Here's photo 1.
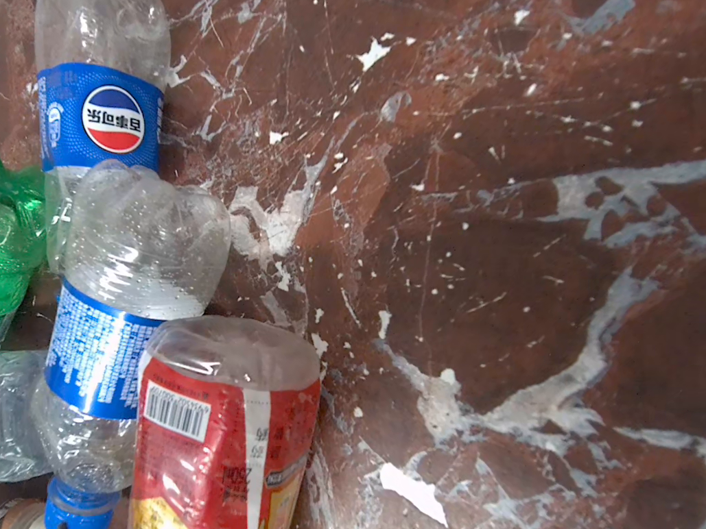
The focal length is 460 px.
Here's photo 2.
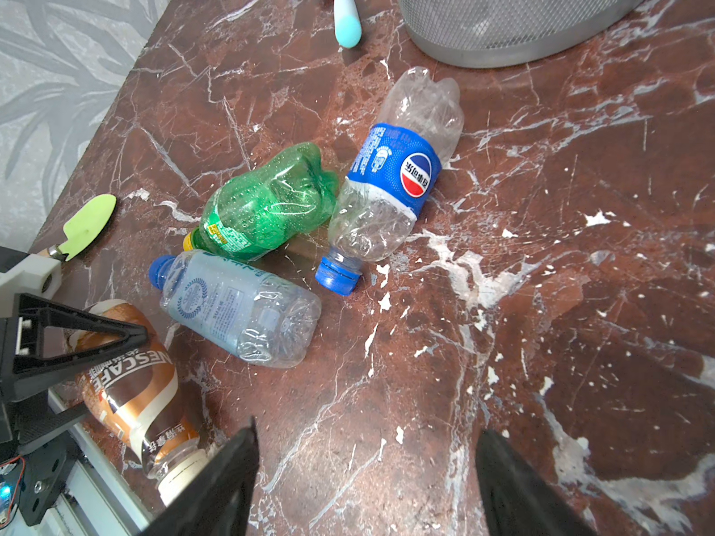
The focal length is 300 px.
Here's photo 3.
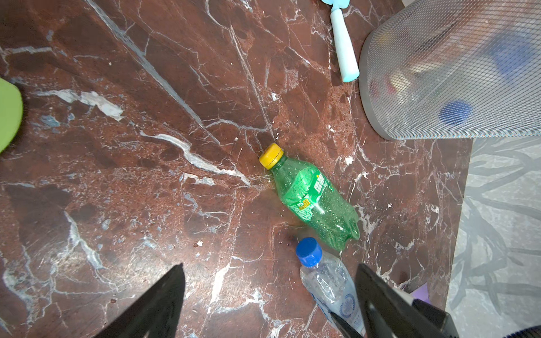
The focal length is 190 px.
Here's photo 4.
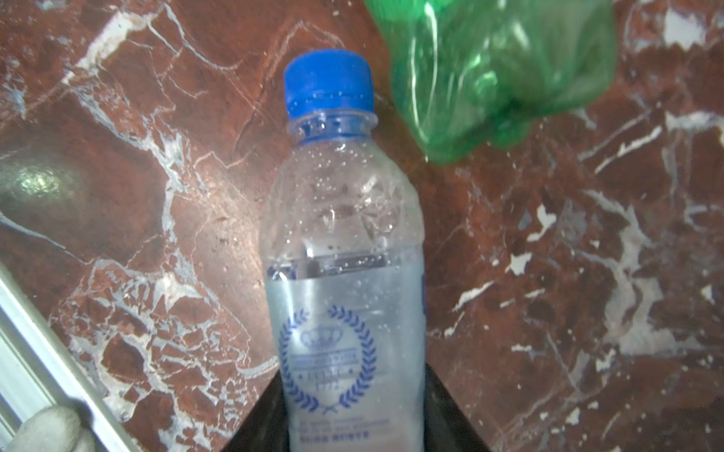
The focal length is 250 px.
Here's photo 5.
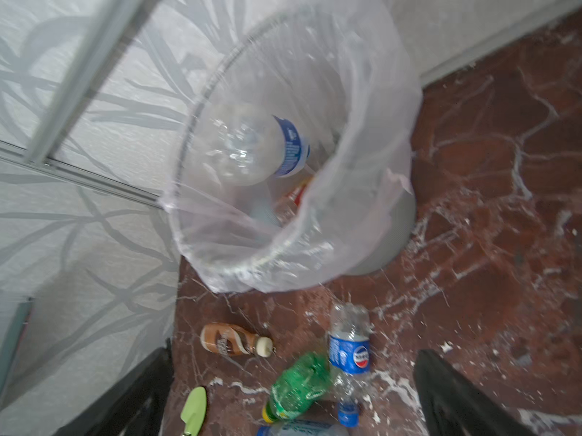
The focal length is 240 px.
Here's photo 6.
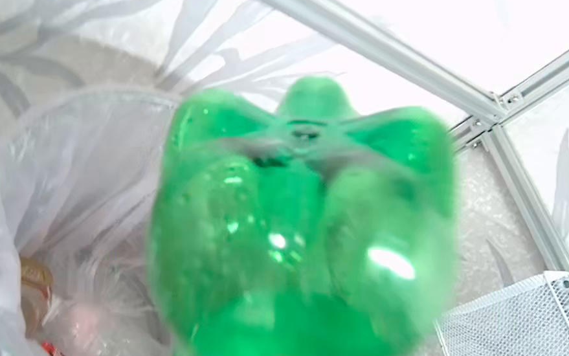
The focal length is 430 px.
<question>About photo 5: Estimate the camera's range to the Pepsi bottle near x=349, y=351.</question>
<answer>0.359 m</answer>
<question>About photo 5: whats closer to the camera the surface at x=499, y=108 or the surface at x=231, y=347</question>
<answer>The surface at x=499, y=108</answer>
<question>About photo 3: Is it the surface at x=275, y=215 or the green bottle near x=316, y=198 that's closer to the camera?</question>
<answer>The green bottle near x=316, y=198</answer>
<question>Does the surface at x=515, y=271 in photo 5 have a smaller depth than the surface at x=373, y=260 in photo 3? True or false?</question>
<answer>True</answer>
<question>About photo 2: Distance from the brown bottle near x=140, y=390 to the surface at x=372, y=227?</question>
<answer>0.199 m</answer>
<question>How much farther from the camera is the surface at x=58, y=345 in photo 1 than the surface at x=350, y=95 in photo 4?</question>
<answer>0.078 m</answer>
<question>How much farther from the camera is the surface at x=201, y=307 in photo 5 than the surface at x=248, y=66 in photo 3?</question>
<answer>0.430 m</answer>
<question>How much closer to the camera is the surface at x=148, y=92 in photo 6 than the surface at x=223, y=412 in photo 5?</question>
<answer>0.148 m</answer>
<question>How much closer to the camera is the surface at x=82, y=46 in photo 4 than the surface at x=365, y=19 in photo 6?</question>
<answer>0.374 m</answer>
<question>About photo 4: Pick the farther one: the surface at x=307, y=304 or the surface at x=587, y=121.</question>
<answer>The surface at x=587, y=121</answer>
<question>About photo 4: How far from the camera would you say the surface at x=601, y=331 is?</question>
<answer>0.129 m</answer>
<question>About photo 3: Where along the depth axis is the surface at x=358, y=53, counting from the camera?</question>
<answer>0.345 m</answer>
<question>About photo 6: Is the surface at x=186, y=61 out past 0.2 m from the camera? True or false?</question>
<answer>True</answer>
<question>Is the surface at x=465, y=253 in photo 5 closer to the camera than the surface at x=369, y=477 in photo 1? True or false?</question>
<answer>False</answer>
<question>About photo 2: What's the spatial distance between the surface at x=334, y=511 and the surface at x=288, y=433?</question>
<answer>0.056 m</answer>
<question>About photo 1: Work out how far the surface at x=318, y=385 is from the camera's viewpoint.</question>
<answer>0.169 m</answer>
